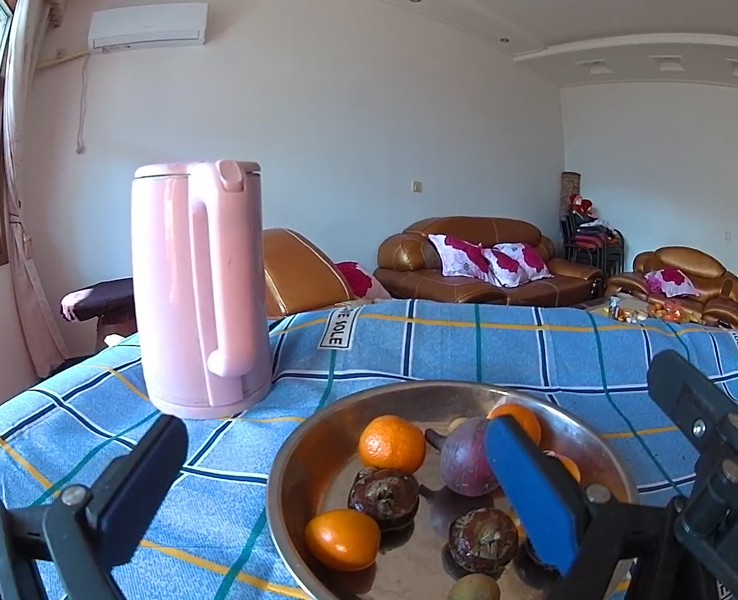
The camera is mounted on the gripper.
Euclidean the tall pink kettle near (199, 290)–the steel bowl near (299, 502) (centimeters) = 17.6
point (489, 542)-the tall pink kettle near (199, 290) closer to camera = point (489, 542)
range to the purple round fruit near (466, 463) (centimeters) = 19.6
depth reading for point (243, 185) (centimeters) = 21.8
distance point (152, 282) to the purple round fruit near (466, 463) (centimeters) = 27.4
